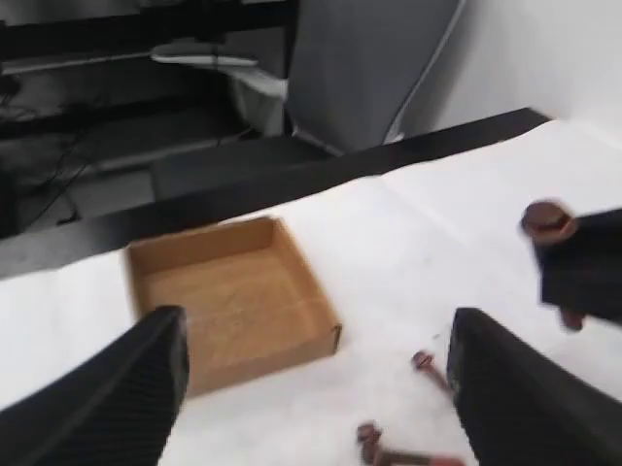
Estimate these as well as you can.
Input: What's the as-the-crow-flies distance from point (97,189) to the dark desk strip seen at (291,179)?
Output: 1415 mm
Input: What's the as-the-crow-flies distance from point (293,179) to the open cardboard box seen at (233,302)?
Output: 224 mm
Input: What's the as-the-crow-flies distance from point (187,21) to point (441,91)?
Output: 656 mm
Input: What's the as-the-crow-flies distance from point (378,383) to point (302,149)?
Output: 952 mm
